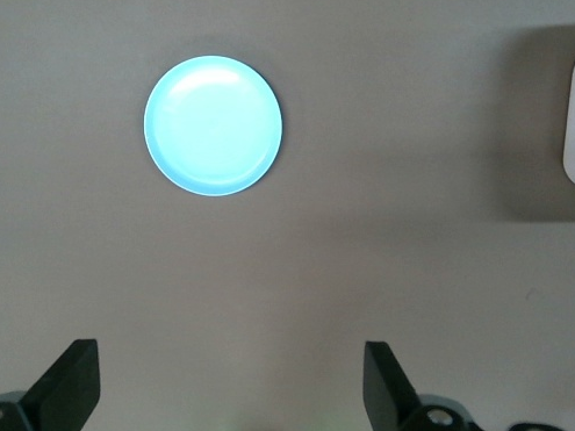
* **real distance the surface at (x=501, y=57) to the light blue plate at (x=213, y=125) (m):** 0.385
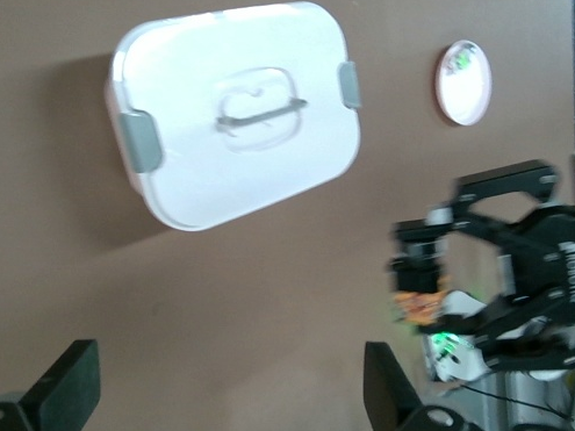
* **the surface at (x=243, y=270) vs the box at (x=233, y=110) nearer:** box at (x=233, y=110)
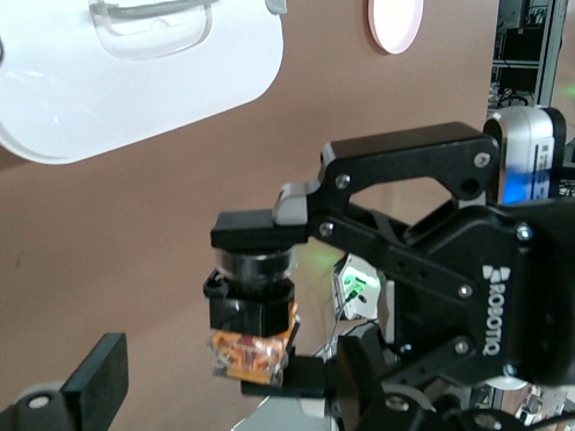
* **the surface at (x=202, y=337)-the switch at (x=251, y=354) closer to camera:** switch at (x=251, y=354)
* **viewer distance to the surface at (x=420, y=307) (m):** 0.167
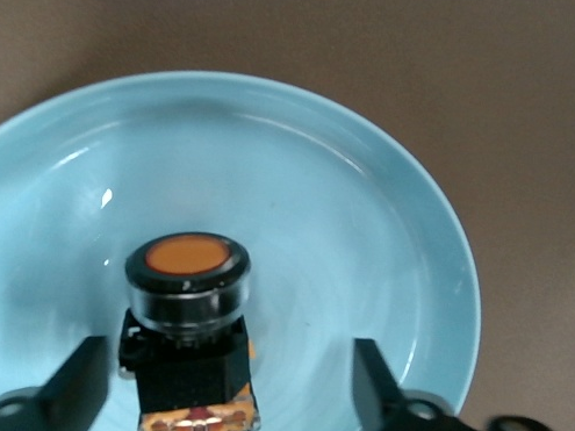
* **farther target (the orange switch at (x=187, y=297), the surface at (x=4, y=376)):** surface at (x=4, y=376)
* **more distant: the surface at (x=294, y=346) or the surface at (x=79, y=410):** surface at (x=294, y=346)
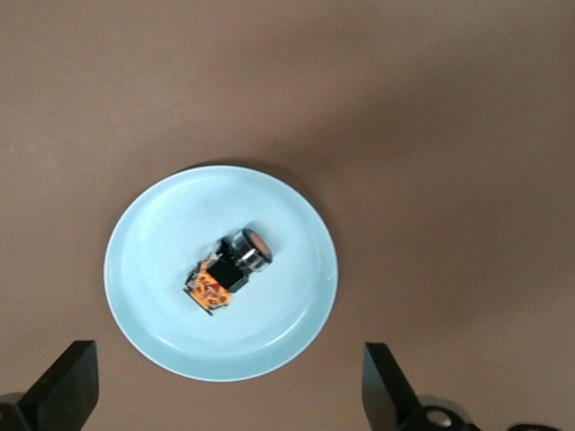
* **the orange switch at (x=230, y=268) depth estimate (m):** 0.346
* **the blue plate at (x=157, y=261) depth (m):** 0.364
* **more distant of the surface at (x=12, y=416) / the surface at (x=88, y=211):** surface at (x=88, y=211)
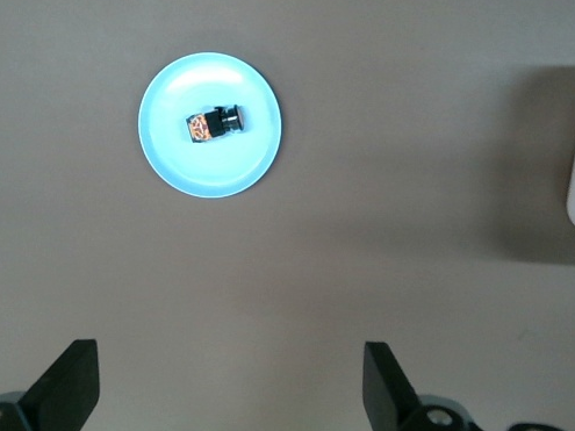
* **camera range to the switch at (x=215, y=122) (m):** 0.555
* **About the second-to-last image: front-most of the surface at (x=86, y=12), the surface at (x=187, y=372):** surface at (x=86, y=12)
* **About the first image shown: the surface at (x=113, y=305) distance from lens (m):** 0.677
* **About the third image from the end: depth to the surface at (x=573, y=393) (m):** 0.210
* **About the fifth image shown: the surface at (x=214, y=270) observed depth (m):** 0.344
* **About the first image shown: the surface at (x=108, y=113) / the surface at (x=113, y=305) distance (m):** 0.288
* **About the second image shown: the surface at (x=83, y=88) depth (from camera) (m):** 0.562
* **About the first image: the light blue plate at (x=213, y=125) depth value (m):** 0.602
